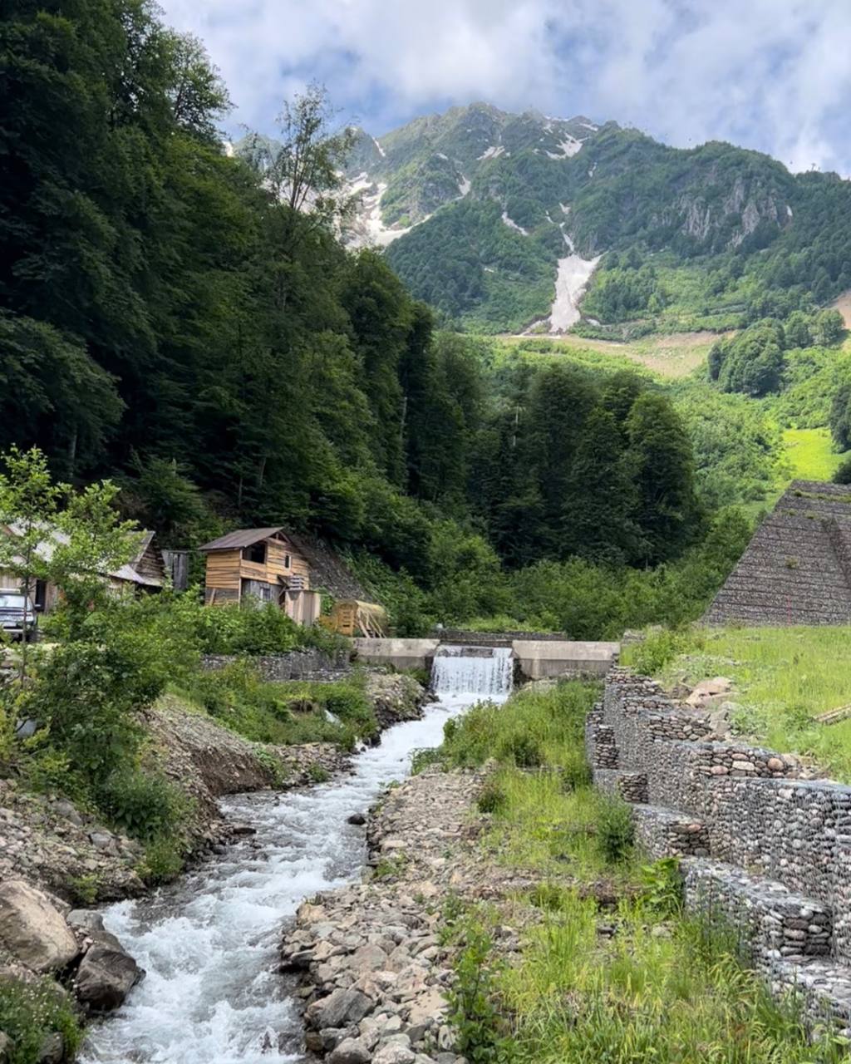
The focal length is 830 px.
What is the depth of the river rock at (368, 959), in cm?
874.2
